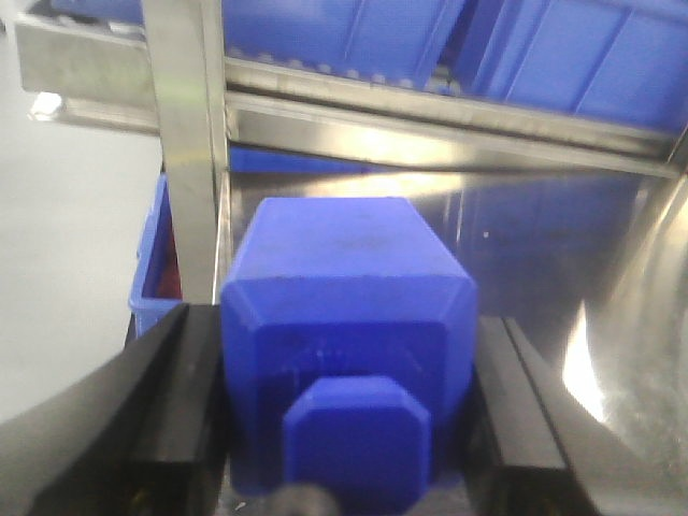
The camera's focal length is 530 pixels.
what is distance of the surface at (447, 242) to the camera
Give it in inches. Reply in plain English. The surface at (447, 242) appears at a camera distance of 19.7 in.
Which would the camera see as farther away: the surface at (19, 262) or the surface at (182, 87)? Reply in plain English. Comparing the surface at (19, 262) with the surface at (182, 87), the object at greater depth is the surface at (19, 262).
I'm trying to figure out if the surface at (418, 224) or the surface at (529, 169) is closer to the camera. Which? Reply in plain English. Between the surface at (418, 224) and the surface at (529, 169), the one more in the foreground is the surface at (418, 224).
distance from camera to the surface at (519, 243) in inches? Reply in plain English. Relative to the camera, the surface at (519, 243) sits at a depth of 20.3 in.
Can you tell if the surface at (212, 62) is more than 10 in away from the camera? Yes
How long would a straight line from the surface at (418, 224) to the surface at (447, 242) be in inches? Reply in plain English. From the surface at (418, 224) to the surface at (447, 242) it is 15.4 in.
